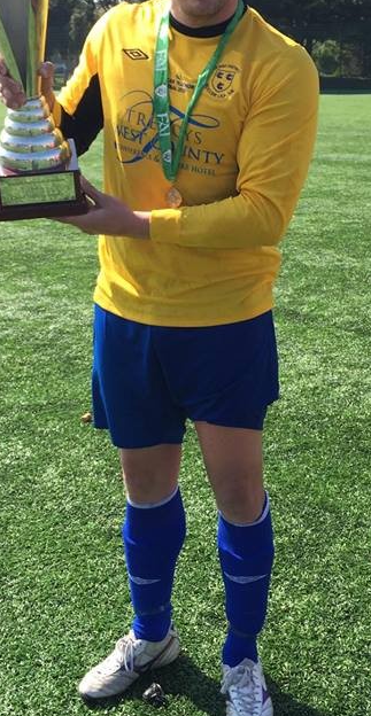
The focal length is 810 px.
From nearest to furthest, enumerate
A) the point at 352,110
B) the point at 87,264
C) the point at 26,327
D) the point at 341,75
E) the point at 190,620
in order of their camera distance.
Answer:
the point at 190,620
the point at 26,327
the point at 87,264
the point at 352,110
the point at 341,75

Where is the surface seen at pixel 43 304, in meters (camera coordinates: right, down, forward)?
(-0.87, -0.33, 4.91)

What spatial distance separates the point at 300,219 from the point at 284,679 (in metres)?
5.56

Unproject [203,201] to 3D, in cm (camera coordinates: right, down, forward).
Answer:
(4, -33, 170)

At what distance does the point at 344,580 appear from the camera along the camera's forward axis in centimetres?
252

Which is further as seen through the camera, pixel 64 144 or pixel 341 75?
pixel 341 75

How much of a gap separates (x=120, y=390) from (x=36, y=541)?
0.96 m

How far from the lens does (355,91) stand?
3635 cm

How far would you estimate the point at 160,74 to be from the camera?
166cm

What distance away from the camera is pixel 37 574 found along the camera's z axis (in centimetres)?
250

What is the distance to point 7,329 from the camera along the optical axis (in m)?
4.48

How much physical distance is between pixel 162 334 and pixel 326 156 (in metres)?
10.4

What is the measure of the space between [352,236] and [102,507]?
14.4ft

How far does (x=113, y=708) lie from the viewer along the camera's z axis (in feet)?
6.77

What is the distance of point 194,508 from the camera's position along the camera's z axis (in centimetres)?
288

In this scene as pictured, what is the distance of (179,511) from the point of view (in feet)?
6.91

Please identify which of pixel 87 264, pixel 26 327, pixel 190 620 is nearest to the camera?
pixel 190 620

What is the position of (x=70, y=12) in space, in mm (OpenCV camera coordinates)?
(-7314, -22084, 49658)

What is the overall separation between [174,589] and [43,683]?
0.51 meters

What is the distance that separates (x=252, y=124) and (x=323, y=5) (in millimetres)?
44377

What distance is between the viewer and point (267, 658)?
2.23 metres

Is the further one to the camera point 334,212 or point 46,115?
point 334,212
